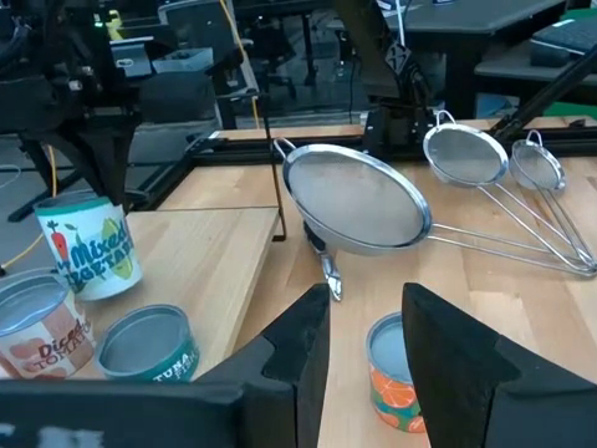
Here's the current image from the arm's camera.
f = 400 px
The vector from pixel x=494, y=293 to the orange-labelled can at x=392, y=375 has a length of 6.9 inches.
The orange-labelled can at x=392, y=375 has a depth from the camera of 10.4 inches.
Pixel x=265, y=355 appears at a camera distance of 2.6 inches.
